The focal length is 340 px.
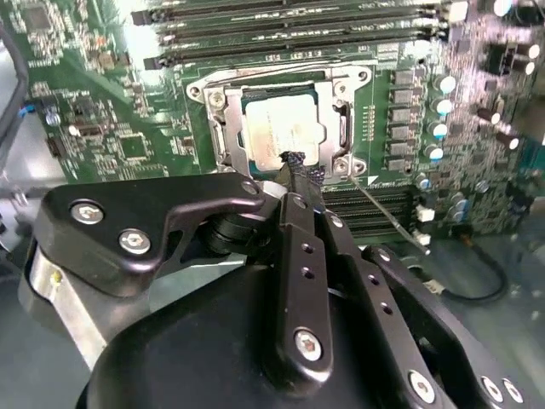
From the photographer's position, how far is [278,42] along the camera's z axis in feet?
0.573

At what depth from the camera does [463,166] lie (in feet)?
0.702

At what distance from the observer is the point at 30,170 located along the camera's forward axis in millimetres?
232

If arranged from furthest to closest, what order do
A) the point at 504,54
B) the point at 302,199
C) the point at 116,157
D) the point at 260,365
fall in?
1. the point at 116,157
2. the point at 504,54
3. the point at 302,199
4. the point at 260,365

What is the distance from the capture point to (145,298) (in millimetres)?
73

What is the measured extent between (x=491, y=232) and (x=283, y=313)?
0.763ft

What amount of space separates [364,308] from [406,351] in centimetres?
1.3

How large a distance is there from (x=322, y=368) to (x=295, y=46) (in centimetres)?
16.2

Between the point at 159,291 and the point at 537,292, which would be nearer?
the point at 537,292

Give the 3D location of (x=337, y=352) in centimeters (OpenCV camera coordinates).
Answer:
(1.4, 3.2, 7.3)

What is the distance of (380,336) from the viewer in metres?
0.072

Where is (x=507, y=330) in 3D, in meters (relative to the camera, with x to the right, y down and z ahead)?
(0.126, 0.068, 0.178)

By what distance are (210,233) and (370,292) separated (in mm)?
51

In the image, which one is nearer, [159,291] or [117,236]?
[117,236]

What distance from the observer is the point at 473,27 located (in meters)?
0.173

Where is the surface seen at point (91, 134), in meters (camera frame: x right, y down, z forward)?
(-0.102, -0.039, 0.191)

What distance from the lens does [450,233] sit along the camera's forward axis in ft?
0.790

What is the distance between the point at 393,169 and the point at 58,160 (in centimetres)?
22.1

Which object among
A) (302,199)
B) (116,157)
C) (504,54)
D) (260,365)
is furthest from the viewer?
(116,157)

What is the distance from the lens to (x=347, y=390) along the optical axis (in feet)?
0.214

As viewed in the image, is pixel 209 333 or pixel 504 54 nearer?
pixel 209 333

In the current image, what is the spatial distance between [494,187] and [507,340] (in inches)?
3.85

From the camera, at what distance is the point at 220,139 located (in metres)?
0.199
